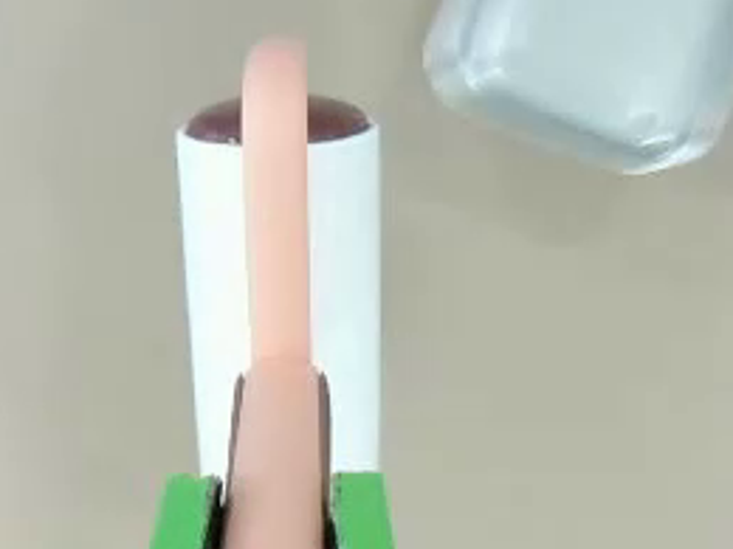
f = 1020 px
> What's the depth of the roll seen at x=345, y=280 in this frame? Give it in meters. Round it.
around 0.22 m
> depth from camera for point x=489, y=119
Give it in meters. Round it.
around 0.46 m
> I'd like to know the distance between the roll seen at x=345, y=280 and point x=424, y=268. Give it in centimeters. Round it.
around 30 cm
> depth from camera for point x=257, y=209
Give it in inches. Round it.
around 7 in
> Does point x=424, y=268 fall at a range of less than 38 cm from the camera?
no
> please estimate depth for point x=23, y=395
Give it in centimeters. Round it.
around 57 cm
